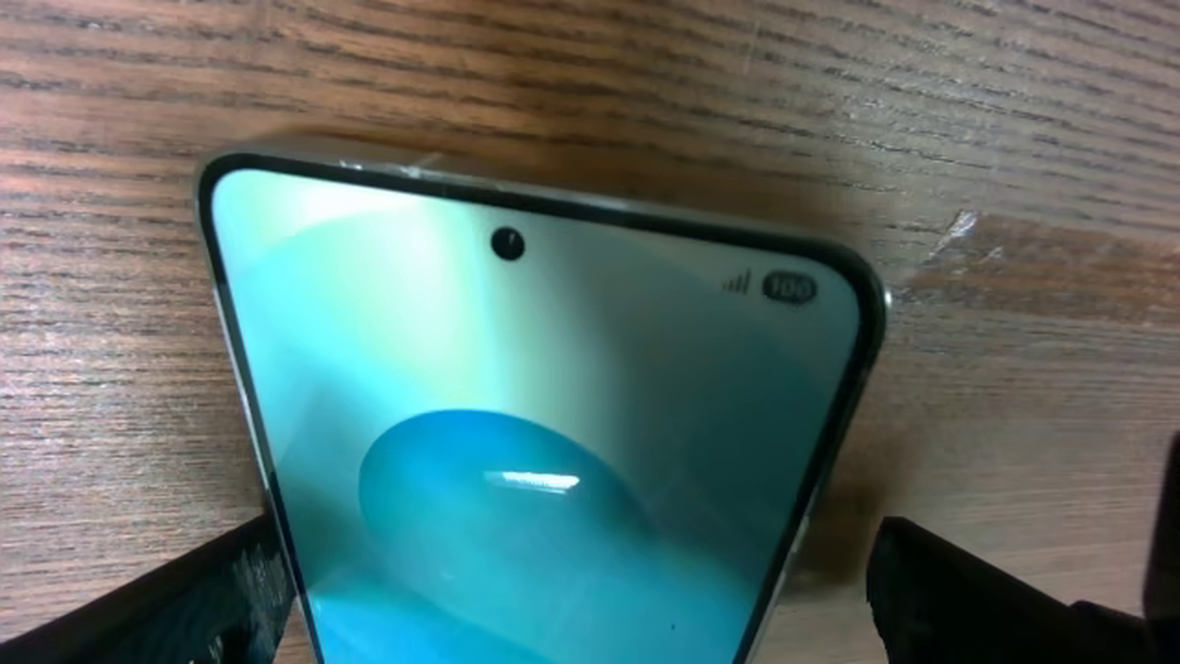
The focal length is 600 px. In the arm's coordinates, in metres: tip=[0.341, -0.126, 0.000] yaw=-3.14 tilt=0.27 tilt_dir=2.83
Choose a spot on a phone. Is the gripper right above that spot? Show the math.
Phone: pixel (550, 367)
Spot straight below the gripper: (585, 546)
Error right in the picture ≈ -0.004 m
Error up in the picture ≈ 0.035 m
Picture right, in the arm's axes = (cos(yaw), sin(yaw)) = (cos(-3.14), sin(-3.14)) = (-1.000, -0.002)
Picture up, in the arm's axes = (-sin(yaw), cos(yaw)) = (0.002, -1.000)
Move = error right × picture right + error up × picture up = -0.004 × (-1.000, -0.002) + 0.035 × (0.002, -1.000) = (0.004, -0.035) m
Goal = tip + move = (0.341, -0.126) + (0.004, -0.035) = (0.345, -0.161) m
Length of the move = √(0.004² + (-0.035)²) = 0.035 m
Lined up (within 0.02 m)? 0.035 ≥ 0.02, so no
